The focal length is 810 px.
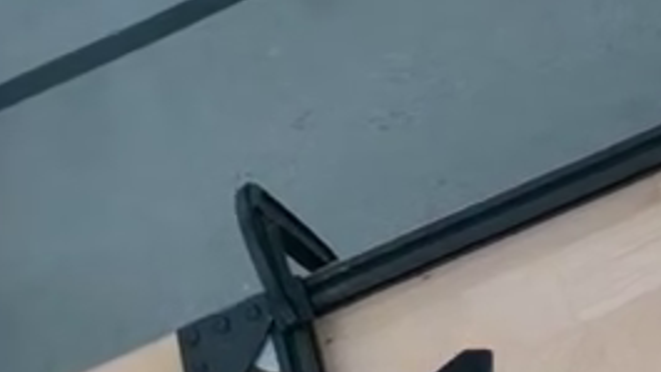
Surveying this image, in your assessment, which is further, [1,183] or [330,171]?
[1,183]

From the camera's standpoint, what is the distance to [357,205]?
1564 mm

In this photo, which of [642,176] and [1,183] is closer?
[642,176]

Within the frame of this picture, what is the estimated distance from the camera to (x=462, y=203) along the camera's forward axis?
147.1 centimetres

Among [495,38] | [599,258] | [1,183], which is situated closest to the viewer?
[599,258]

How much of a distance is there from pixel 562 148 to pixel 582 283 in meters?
1.03

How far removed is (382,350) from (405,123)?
3.760ft

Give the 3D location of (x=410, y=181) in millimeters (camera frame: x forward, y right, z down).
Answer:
(1539, 153, -9)

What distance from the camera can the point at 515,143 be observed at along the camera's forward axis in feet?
4.84

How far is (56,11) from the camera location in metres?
2.14

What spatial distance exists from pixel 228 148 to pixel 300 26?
1.001 feet

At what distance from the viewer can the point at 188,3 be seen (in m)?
1.97

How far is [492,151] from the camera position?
1490mm

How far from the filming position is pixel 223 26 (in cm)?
189.7

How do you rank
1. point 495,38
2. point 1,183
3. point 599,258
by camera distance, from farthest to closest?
point 1,183 > point 495,38 > point 599,258

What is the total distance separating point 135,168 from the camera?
1832 millimetres

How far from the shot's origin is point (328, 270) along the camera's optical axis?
19.64 inches

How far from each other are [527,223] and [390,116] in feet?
3.80

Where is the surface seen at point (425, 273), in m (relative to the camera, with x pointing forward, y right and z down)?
(0.486, 0.057, 0.053)

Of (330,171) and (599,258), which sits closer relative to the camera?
(599,258)

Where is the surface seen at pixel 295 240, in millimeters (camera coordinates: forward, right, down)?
(542, -20, 36)

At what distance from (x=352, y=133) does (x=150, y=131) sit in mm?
469

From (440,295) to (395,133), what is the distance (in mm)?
1133
